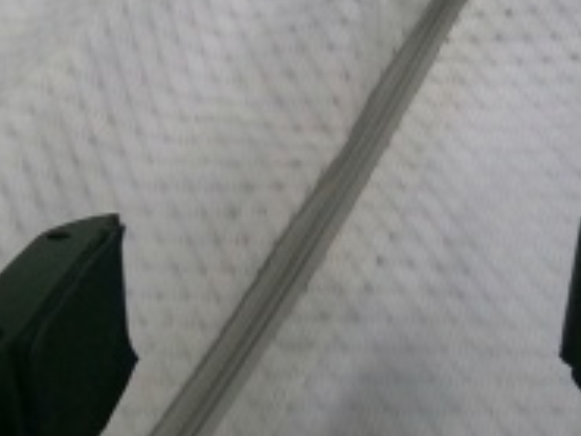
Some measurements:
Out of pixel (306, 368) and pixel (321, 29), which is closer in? Pixel (306, 368)
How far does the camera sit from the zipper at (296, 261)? Approximately 154 millimetres
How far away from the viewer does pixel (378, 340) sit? Approximately 148 millimetres
